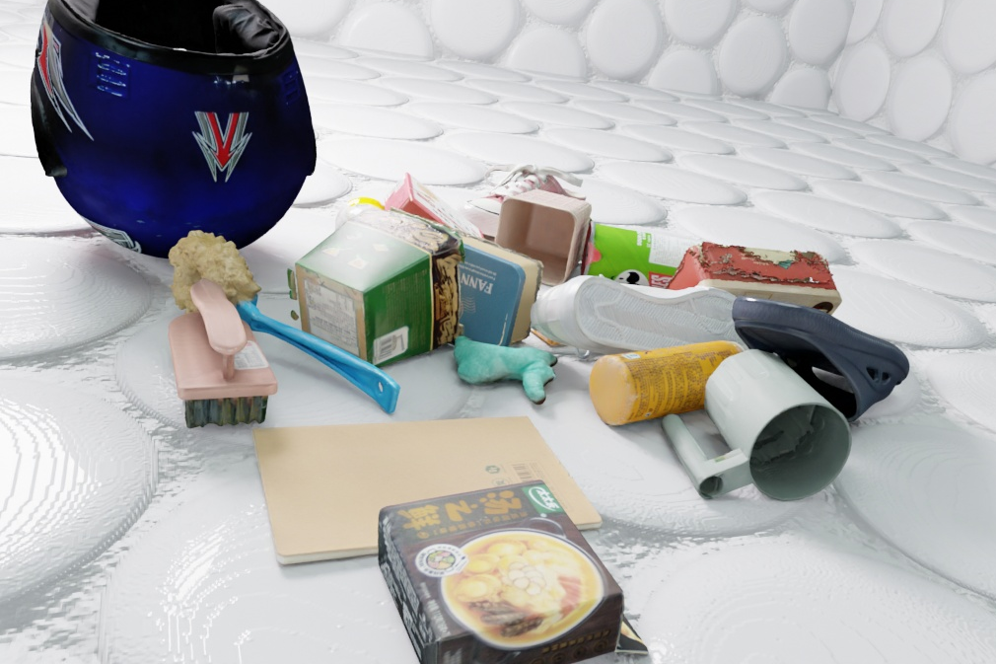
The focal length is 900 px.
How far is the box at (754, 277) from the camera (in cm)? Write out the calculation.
Edges: (674, 274), (841, 299)
True size across the view: about 18.3 cm
Size in pixels = sqrt((841 - 674)^2 + (299 - 274)^2) = 169 px
Distance = focal length * true size / size in pixels = 900 * 18.3 / 169 = 97.5 cm
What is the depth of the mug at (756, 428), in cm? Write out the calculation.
Edges: (716, 368), (829, 485)
True size across the view: about 12.8 cm
Size in pixels = sqrt((829 - 716)^2 + (485 - 368)^2) = 163 px
Distance = focal length * true size / size in pixels = 900 * 12.8 / 163 = 70.7 cm
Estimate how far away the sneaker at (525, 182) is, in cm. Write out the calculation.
Edges: (468, 220), (573, 175)
True size across the view: about 15.1 cm
Size in pixels = sqrt((573 - 468)^2 + (220 - 175)^2) = 114 px
Distance = focal length * true size / size in pixels = 900 * 15.1 / 114 = 119.2 cm
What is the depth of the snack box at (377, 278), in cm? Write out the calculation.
Edges: (294, 284), (458, 284)
True size across the view: about 14.2 cm
Size in pixels = 458 - 294 = 164 px
Distance = focal length * true size / size in pixels = 900 * 14.2 / 164 = 77.9 cm
